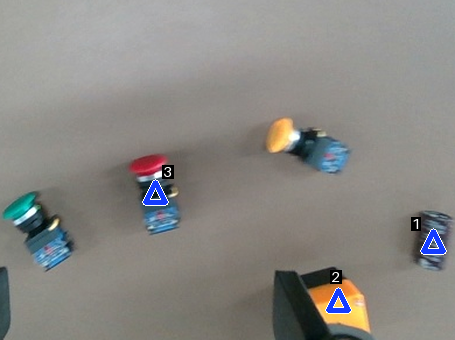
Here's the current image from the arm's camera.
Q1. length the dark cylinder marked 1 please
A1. About 0.066 m

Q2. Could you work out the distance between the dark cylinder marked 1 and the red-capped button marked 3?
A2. About 0.322 m

